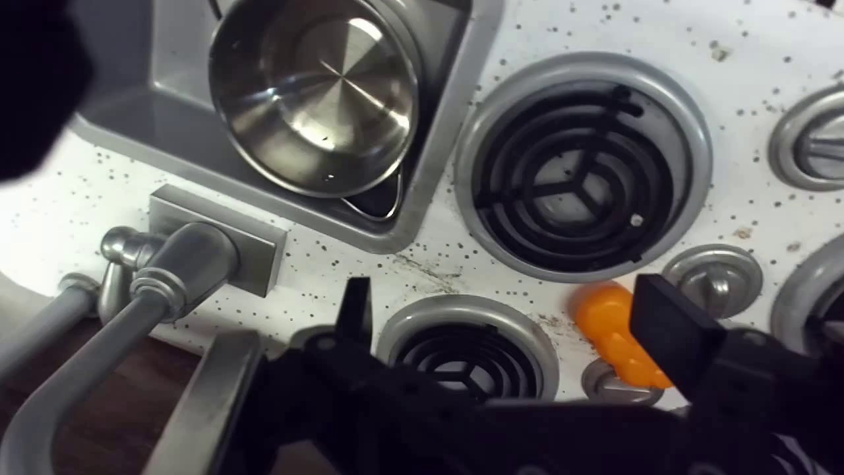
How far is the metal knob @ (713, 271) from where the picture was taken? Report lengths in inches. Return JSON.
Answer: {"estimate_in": 10.8}
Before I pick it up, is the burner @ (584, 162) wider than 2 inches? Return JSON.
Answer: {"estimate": true}
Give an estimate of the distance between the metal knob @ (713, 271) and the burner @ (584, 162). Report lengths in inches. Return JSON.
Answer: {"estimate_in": 3.9}
